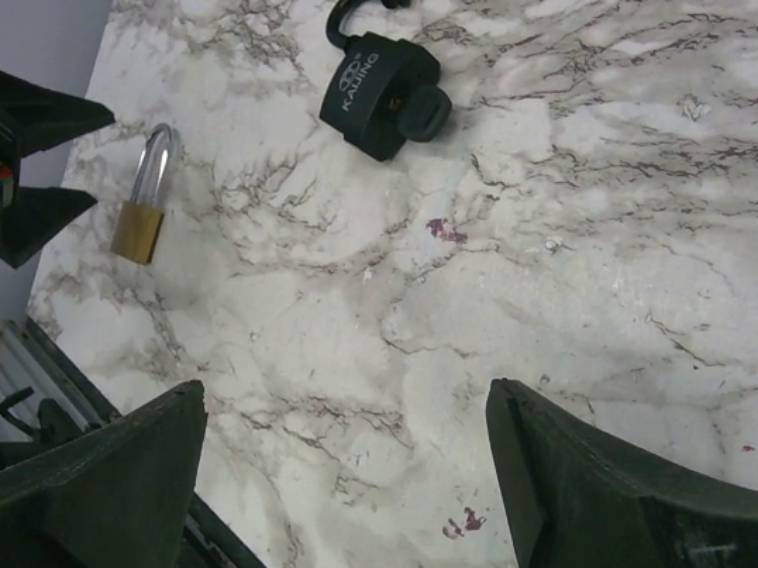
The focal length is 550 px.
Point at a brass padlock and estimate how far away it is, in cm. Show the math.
Pixel: (138, 223)
Opposite edges: (129, 259), (167, 126)
Apparent size = √((167 − 129)² + (259 − 126)²) = 138 px
Real size ≈ 11.5 cm
Distance from the camera = focal length × real size / apparent size = 550 × 11.5 / 138 = 45.8 cm
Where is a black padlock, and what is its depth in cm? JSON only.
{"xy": [383, 100], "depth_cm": 26.6}
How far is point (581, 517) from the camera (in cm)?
8.8
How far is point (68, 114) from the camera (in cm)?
35.0
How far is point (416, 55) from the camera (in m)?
0.262
